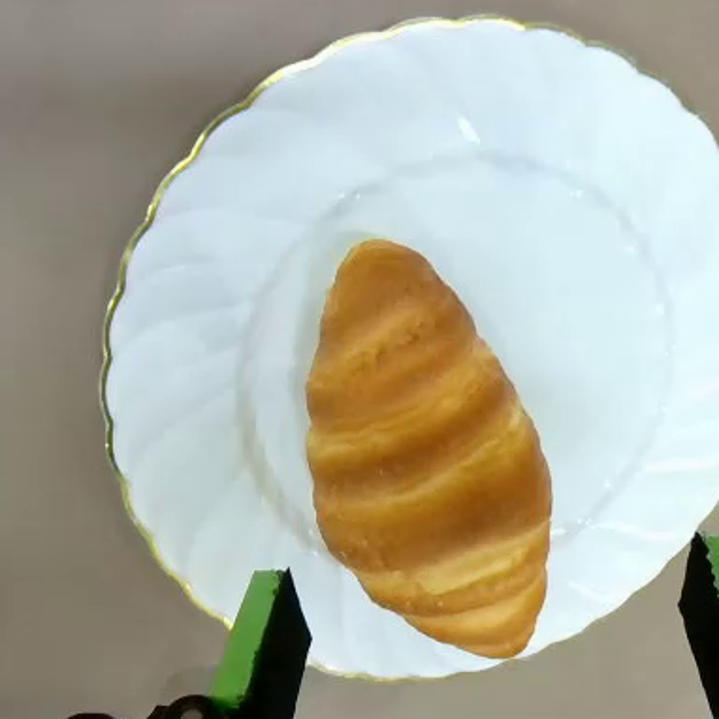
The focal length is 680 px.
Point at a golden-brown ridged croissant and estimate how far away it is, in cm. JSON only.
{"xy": [426, 448], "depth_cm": 17.8}
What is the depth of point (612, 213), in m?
0.20
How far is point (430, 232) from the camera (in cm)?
19.1
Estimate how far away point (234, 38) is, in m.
0.16
